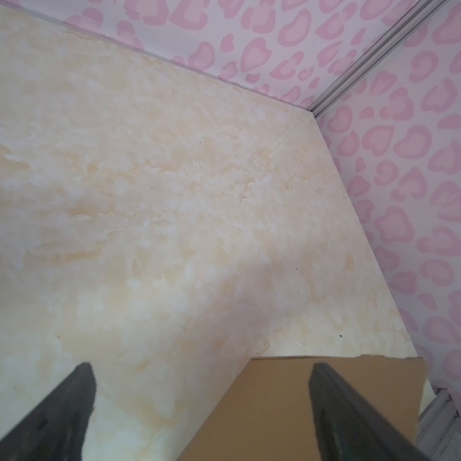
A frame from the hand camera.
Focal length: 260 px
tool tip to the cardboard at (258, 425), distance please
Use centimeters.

19.0

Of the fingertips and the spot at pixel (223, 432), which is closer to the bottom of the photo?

the spot at pixel (223, 432)

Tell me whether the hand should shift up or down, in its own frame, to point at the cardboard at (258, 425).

down

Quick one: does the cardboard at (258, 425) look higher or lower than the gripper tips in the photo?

lower

